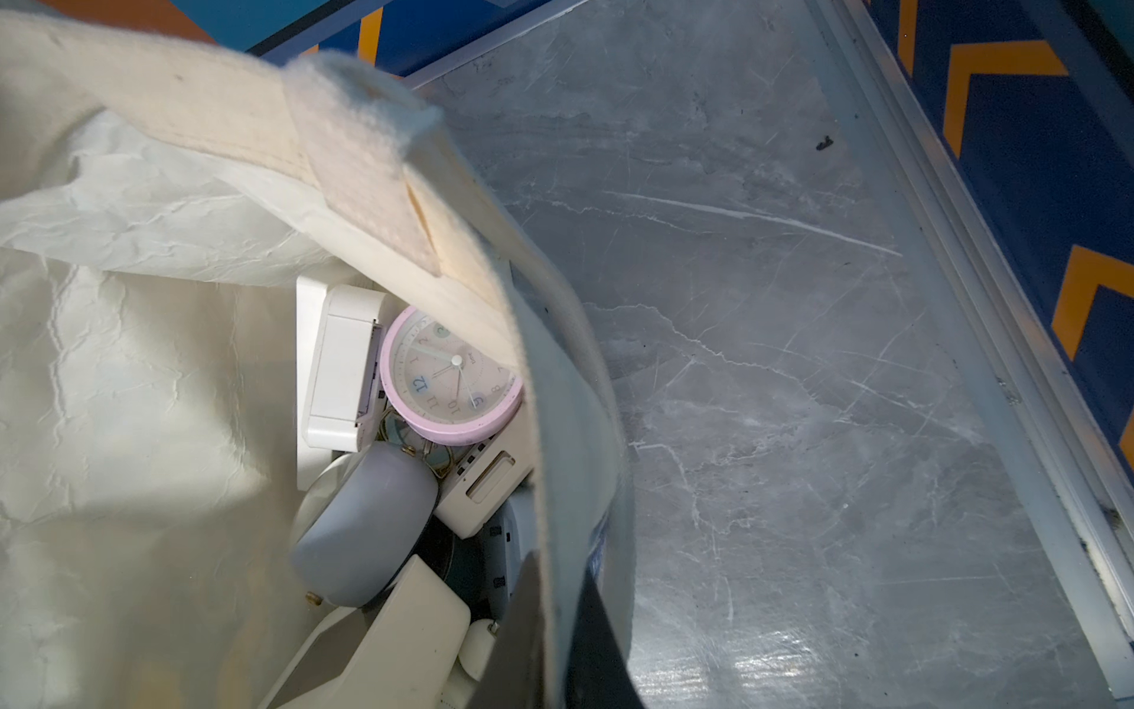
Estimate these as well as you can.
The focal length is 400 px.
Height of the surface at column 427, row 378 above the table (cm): 12.7
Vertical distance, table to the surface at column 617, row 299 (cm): 0.0
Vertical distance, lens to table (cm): 33.5
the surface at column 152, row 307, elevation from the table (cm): 20.0
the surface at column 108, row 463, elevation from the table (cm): 18.7
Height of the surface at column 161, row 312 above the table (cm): 19.5
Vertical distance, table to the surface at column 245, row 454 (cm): 12.7
